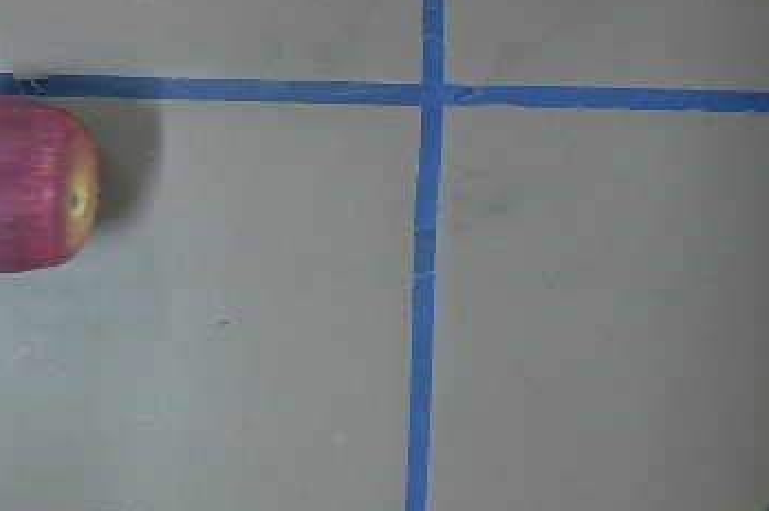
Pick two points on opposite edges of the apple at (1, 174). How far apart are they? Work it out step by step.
Actual size ≈ 7.1 cm
Edges: (1, 95), (1, 272)
Size in pixels = 272 - 95 = 177 px
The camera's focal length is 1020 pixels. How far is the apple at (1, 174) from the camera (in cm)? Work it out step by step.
Depth = focal length · actual size / size in pixels = 1020 · 7.1 / 177 = 40.9 cm
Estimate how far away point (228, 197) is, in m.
0.473
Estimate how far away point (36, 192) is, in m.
0.409
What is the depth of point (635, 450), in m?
0.490
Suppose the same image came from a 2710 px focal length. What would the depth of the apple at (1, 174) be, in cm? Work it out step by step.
Depth = focal length · actual size / size in pixels = 2710 · 7.1 / 177 = 108.7 cm
